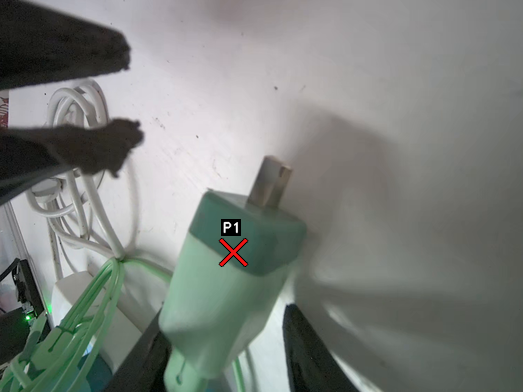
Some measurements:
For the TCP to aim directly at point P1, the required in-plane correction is 0 centimetres to the right and 4 centimetres up.
